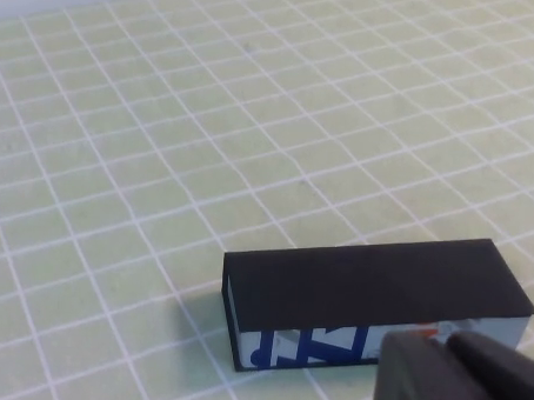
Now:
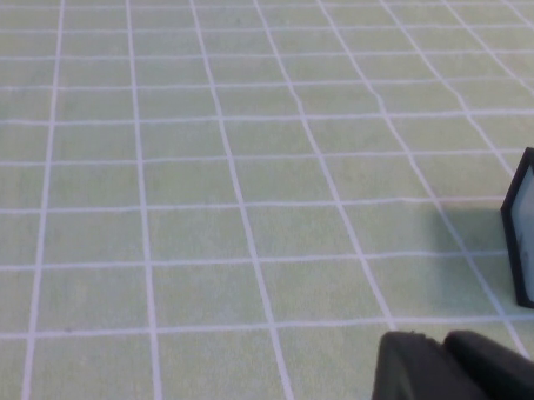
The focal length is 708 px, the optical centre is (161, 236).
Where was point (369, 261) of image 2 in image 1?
[134, 361]
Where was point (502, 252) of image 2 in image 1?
[224, 328]
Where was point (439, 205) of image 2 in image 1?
[179, 297]
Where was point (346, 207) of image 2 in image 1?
[113, 317]
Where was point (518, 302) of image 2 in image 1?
[235, 369]
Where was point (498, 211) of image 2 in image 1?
[220, 292]
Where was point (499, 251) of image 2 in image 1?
[222, 328]
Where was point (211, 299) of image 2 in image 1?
out of view
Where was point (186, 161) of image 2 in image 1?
out of view
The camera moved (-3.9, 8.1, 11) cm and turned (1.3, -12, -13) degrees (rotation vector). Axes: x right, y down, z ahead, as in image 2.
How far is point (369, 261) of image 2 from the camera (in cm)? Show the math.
Match in image 1: (134, 361)
Lens distortion: small
With the camera's turn undone = (134, 361) rotated by (-1.3, 12, 13) degrees = (252, 386)
Disparity in y = 386 − 261 = 125 px
Pixels from centre = 386 − 236 = 150 px
Depth = (focal length × move down − pixels from centre × move ahead) / disparity = (708 × 8.1 − 150 × 11) / 125 = (5734.8 − 1650) / 125 = 4084.8 / 125 = 32.7 cm
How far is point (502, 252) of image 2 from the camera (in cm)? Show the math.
Match in image 1: (224, 328)
Lens distortion: small
With the camera's turn undone = (224, 328) rotated by (-1.3, 12, 13) degrees = (352, 378)
Disparity in x = 352 − 502 = -150 px
Pixels from centre = 352 − 161 = 191 px
Depth = (focal length × move right − pixels from centre × move ahead) / disparity = (708 × (-3.9) − 191 × 11) / (-150) = (-2761.2 − 2101) / (-150) = -4862.2 / (-150) = 32.4 cm
